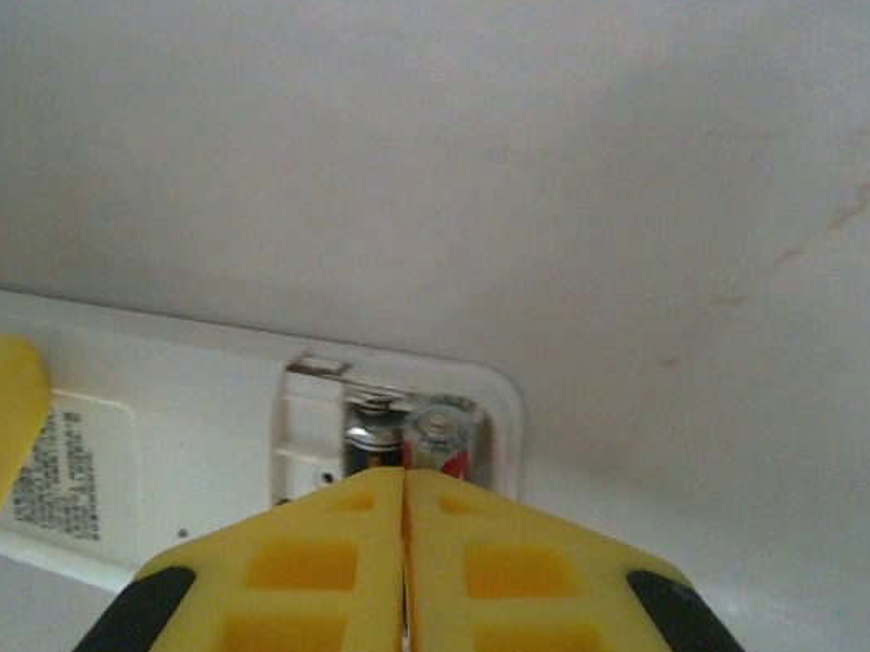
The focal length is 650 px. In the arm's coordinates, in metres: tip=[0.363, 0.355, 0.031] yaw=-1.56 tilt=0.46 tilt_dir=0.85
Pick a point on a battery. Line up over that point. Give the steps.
Battery: pixel (439, 431)
Spot straight below the gripper: (442, 453)
Gap right in the image ≈ 0.003 m
Gap up in the image ≈ 0.009 m
Image right, in the arm's axes = (cos(yaw), sin(yaw)) = (cos(-1.56), sin(-1.56)) = (0.011, -1.000)
Image up, in the arm's axes = (-sin(yaw), cos(yaw)) = (1.000, 0.011)
Move = gap right × image right + gap up × image up = 0.003 × (0.011, -1.000) + 0.009 × (1.000, 0.011) = (0.009, -0.003) m
New position = tip + move = (0.363, 0.355) + (0.009, -0.003) = (0.372, 0.352) m
Distance to move = √(0.009² + (-0.003)²) = 0.009 m
Lined up to begin with (within 0.02 m)? 0.009 < 0.02, so yes
